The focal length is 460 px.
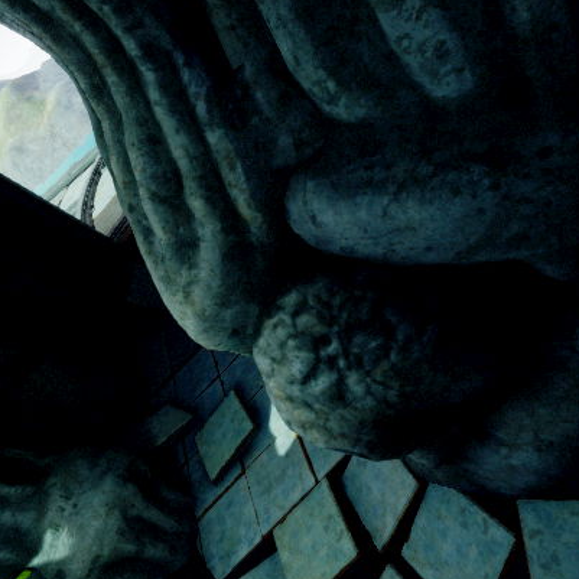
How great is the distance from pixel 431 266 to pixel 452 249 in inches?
12.7

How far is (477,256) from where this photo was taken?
209 cm

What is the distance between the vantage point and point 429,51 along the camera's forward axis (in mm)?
1518

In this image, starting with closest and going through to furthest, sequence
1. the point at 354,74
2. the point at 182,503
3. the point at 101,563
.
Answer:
1. the point at 354,74
2. the point at 101,563
3. the point at 182,503

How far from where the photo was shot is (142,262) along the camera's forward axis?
928 cm

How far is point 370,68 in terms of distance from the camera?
1703mm

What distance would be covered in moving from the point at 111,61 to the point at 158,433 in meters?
5.36

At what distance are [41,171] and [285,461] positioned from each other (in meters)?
56.5

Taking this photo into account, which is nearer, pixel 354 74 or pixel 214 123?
pixel 354 74

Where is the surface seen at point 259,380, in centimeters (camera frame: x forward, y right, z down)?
(635, -35, 114)

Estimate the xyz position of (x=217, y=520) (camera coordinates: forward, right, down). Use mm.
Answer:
(5704, -747, 2518)

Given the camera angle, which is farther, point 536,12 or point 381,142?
point 381,142

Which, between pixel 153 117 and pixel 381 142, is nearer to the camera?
pixel 381 142

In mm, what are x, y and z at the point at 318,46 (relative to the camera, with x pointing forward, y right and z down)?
(1694, 115, -951)

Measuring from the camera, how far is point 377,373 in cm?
250

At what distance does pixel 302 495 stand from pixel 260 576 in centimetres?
79

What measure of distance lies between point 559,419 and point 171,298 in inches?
100

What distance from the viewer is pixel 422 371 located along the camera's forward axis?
2.49 meters

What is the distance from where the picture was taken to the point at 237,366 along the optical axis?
6.81 m

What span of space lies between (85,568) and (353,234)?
448cm

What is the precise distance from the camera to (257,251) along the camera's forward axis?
260cm

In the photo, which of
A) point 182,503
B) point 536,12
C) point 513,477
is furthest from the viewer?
point 182,503

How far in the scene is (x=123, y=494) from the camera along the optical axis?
5386 millimetres
